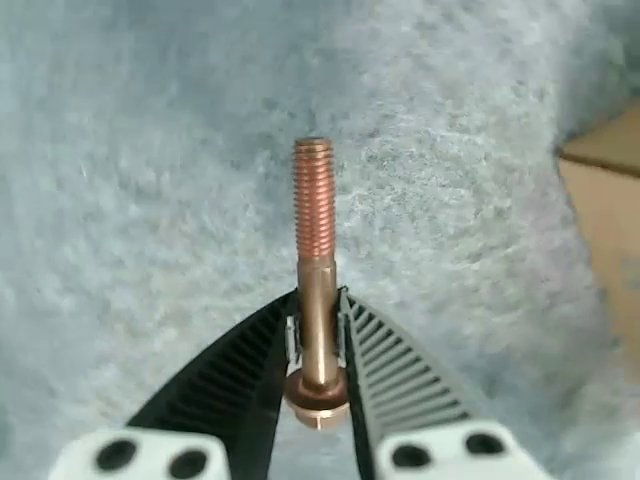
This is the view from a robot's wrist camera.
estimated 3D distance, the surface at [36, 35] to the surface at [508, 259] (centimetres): 18
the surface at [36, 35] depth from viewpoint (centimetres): 14
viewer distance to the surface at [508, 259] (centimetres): 19
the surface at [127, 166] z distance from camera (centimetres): 15
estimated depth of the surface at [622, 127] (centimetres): 16
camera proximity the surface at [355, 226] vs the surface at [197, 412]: surface at [197, 412]
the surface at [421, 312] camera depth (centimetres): 19
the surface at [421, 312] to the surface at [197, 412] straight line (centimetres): 12
